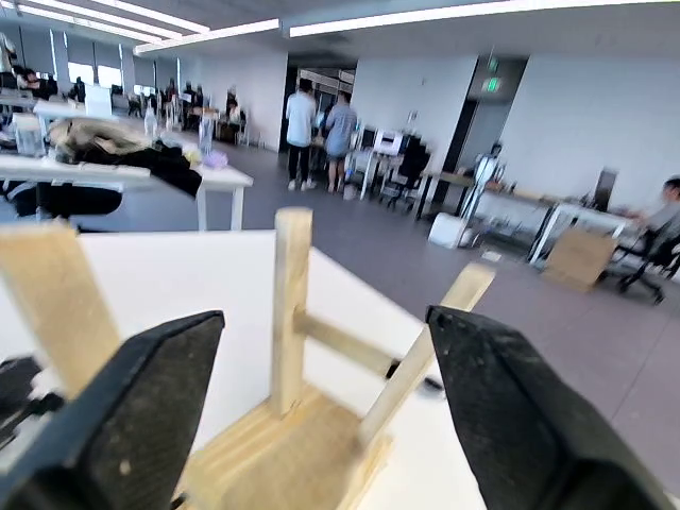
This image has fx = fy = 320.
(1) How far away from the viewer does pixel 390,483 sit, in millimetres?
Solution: I'd say 301 mm.
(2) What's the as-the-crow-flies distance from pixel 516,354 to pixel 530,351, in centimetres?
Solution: Straight line: 0.4 cm.
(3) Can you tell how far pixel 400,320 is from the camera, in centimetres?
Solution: 59.0 cm.
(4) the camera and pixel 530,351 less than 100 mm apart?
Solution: yes
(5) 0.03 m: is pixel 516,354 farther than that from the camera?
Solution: yes
